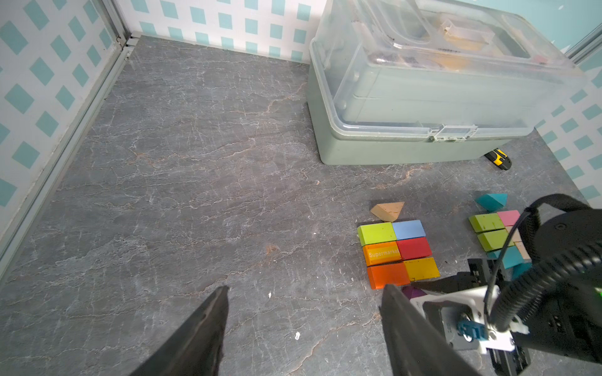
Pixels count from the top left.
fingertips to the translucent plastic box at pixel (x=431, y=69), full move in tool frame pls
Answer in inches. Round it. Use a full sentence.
In the tool frame, the offset from the fingertips to the translucent plastic box at pixel (x=431, y=69) is 6 inches right, 3 inches up and 9 inches forward.
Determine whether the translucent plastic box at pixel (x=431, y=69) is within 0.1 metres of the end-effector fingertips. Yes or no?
No.
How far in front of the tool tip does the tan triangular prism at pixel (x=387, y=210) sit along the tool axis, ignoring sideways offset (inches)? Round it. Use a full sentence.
Looking down the gripper's axis, the fingertips are behind the tan triangular prism at pixel (x=387, y=210) by 10 inches.
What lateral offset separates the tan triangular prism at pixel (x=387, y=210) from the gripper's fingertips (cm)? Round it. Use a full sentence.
Lining my fingers up with the tan triangular prism at pixel (x=387, y=210) takes a sideways move of 15 centimetres right.
